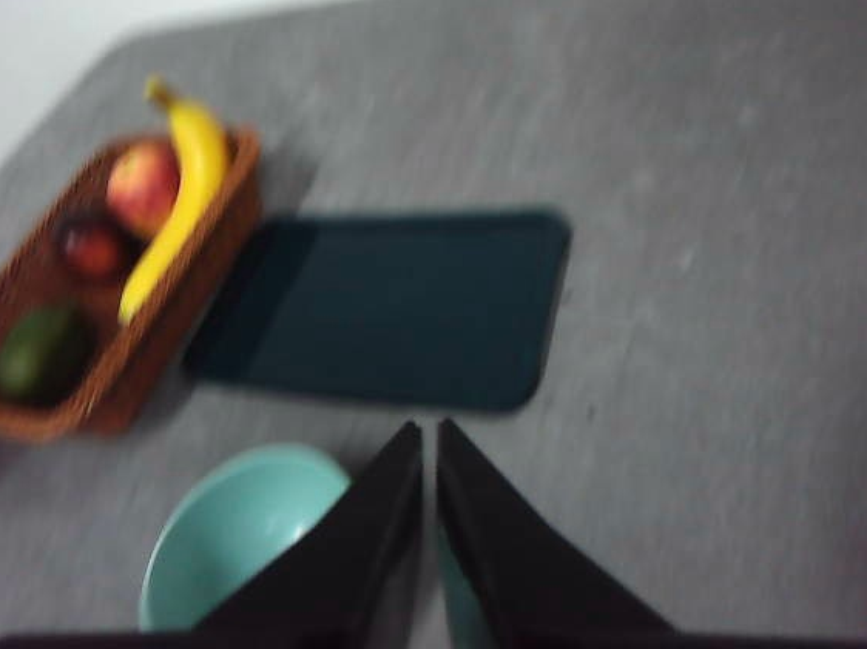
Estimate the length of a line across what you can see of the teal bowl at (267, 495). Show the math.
Actual span ≈ 11.0 cm
Opposite edges: (141, 598), (320, 452)
Span in pixels = √((320 - 141)² + (598 - 452)²) = 231 px
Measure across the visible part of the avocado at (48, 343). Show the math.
Actual span ≈ 7.7 cm
Opposite edges: (21, 399), (69, 303)
Span in pixels = √((69 - 21)² + (399 - 303)²) = 107 px
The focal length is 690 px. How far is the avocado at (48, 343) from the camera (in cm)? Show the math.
Distance = focal length × actual span / span in pixels = 690 × 7.7 / 107 = 49.7 cm
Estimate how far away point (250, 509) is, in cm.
38.8
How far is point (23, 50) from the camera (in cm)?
105.3
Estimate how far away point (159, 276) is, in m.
0.498
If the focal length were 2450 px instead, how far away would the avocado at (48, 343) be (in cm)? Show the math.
Distance = focal length × actual span / span in pixels = 2450 × 7.7 / 107 = 176.3 cm
